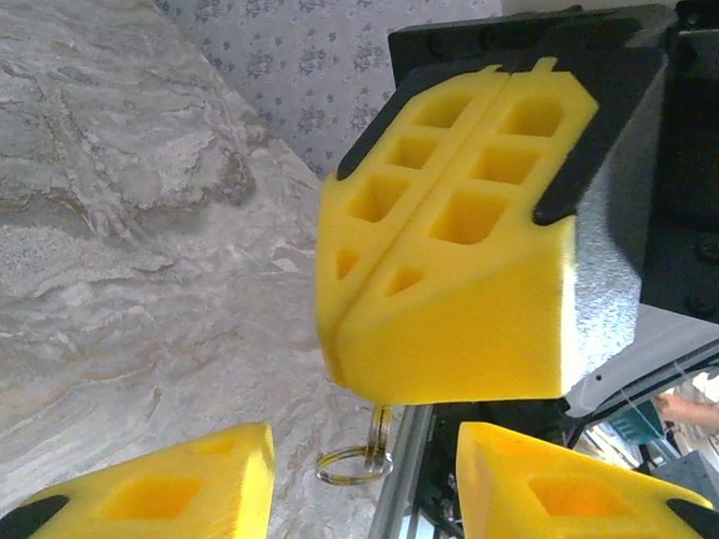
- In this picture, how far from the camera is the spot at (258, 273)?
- 497 millimetres
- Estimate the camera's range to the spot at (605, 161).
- 72 millimetres
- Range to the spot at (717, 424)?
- 1185 millimetres
